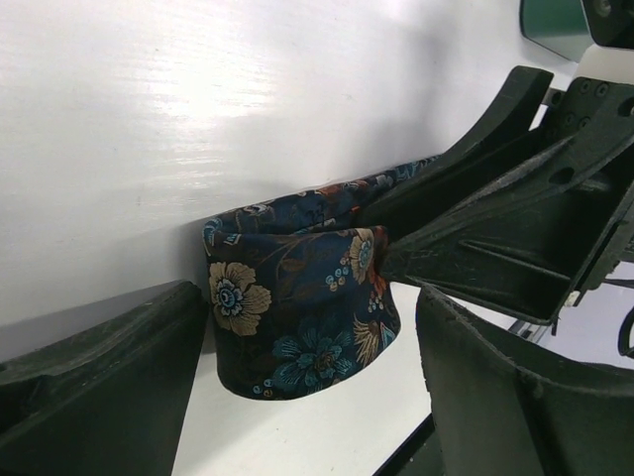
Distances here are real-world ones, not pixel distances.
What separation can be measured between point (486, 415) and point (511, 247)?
12.0cm

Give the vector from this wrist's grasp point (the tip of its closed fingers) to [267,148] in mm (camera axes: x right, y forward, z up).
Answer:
(-16, 24, 54)

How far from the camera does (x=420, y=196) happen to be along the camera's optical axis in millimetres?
216

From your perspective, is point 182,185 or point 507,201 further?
point 507,201

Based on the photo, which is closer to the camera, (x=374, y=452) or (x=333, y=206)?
(x=333, y=206)

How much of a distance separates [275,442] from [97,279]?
12.5 cm

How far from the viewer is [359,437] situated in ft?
0.883

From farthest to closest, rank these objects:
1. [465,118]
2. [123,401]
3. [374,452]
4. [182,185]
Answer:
1. [465,118]
2. [374,452]
3. [182,185]
4. [123,401]

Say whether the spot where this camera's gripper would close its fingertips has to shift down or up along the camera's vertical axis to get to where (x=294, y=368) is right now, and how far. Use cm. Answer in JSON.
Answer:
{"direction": "down", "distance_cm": 2.4}

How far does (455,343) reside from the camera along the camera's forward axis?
0.331 ft

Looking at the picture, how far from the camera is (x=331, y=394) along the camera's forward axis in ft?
0.775

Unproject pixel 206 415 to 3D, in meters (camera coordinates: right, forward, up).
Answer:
(-0.044, 0.169, -0.070)

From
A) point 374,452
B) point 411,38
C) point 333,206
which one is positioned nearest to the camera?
point 333,206

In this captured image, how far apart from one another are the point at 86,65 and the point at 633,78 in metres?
0.227

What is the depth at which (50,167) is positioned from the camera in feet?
0.372

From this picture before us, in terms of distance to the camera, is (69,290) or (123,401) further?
(69,290)

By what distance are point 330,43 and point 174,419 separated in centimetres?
16.3

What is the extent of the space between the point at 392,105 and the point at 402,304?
12.9cm

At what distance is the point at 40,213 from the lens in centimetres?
11.3

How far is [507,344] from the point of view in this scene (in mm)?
90

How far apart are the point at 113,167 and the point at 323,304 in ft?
0.253

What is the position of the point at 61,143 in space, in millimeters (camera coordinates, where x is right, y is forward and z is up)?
(-68, 115, 25)

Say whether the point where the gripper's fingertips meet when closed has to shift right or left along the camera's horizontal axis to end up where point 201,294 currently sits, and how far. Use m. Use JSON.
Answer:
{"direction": "left", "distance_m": 0.037}

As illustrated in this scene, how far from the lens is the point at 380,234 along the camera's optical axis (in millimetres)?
174

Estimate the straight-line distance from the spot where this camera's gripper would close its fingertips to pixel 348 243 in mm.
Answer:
22

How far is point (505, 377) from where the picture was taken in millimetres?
73

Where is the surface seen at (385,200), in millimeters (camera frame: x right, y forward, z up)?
(34, 213, 18)
